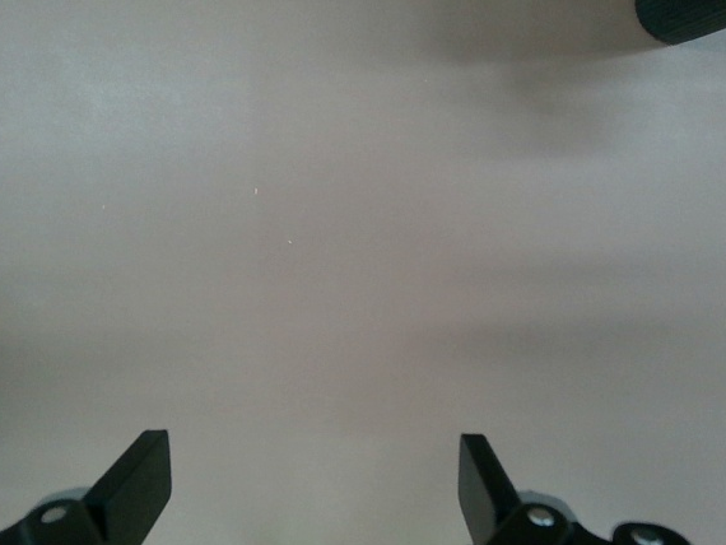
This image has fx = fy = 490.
**Along the viewing direction, how far away is the spot at (688, 78) in centimetres?**
Roughly 52.8 cm.

**Are the camera and the spot at (9, 14) separated by more than 95 cm? Reply YES or NO.**
NO.

**At what distance from the camera does the spot at (330, 403) appear in centimetres?**
Roughly 60.5 cm.

**How far is the spot at (31, 354) from where the picture was taken in centimetres?**
Roughly 58.3 cm.

**I'm checking: the spot at (112, 331) further than 120 cm from the camera? Reply YES or NO.**
NO.

**What's the distance to the spot at (291, 394) from the camera position in centimetres?**
Roughly 60.2 cm.

**Please report the distance between the lens and the spot at (233, 159). [centimetres]**
Roughly 53.6 cm.

